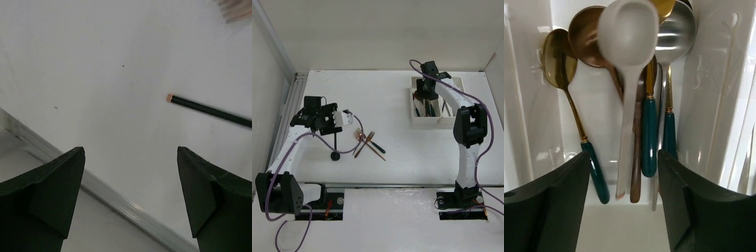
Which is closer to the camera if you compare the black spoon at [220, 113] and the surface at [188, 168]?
The surface at [188, 168]

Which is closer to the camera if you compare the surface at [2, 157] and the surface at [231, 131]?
The surface at [231, 131]

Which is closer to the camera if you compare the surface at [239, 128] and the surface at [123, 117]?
The surface at [239, 128]

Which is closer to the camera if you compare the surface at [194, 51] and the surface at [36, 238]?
The surface at [36, 238]

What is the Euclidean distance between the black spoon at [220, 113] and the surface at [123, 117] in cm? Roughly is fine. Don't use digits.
Fourteen centimetres

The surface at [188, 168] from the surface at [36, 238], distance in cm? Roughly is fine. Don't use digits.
Eight centimetres

